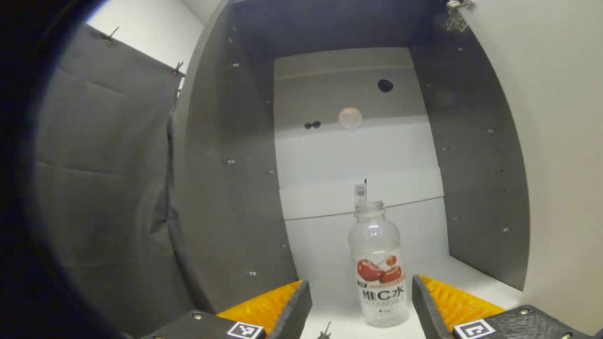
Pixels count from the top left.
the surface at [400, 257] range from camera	0.233 m.
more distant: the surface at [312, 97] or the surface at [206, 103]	The surface at [312, 97].
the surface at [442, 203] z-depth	0.434 m.
